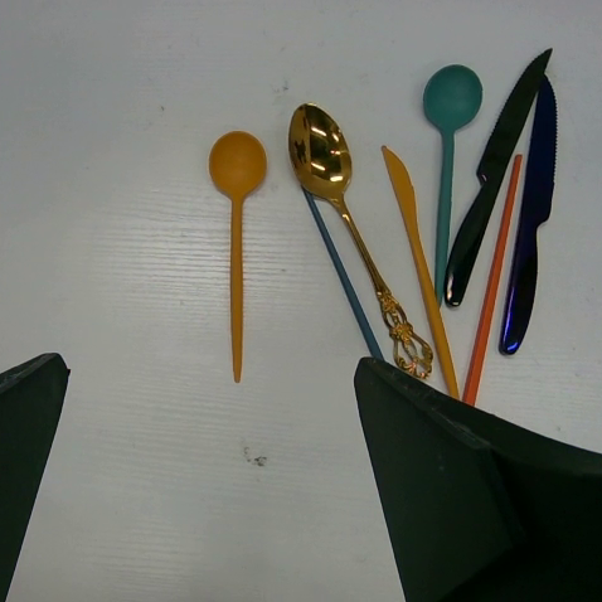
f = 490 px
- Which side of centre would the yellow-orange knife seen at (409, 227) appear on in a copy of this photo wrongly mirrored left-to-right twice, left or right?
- right
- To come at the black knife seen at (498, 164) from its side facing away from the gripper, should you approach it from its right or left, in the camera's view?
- right
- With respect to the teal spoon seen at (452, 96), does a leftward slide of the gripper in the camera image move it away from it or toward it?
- away from it
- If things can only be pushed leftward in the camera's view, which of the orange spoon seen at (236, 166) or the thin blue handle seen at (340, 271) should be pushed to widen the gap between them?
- the orange spoon
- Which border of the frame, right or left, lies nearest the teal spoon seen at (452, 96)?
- right
